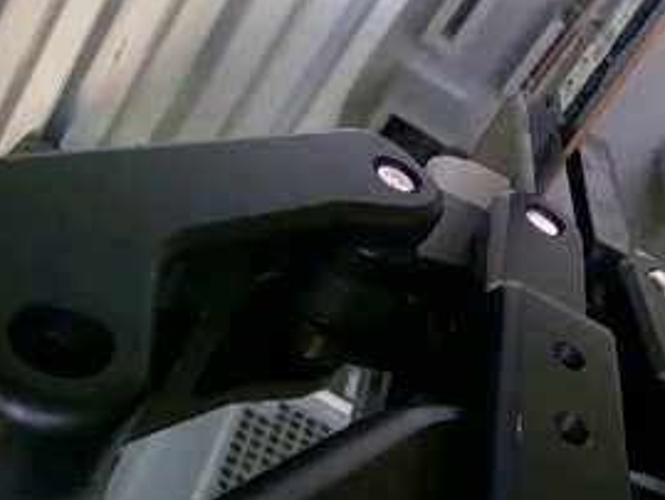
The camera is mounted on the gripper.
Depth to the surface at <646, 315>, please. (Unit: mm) About 110 millimeters.
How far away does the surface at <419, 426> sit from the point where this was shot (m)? It's roughly 0.085 meters from the lens.
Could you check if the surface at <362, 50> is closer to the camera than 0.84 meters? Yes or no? yes
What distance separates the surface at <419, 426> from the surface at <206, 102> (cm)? About 34.5 centimeters.
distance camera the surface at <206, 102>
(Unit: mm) Roughly 417 millimeters from the viewpoint.
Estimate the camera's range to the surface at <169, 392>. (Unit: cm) 9.6 centimeters or so.
